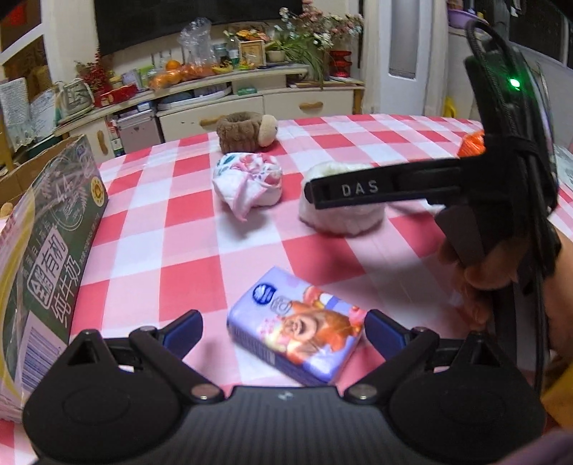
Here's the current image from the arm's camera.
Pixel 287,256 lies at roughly 20 centimetres from the camera.
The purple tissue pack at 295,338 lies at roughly 13 centimetres from the camera.
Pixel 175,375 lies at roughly 6 centimetres from the camera.
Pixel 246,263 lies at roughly 20 centimetres from the camera.
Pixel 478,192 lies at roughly 9 centimetres from the camera.
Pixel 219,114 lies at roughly 111 centimetres from the camera.
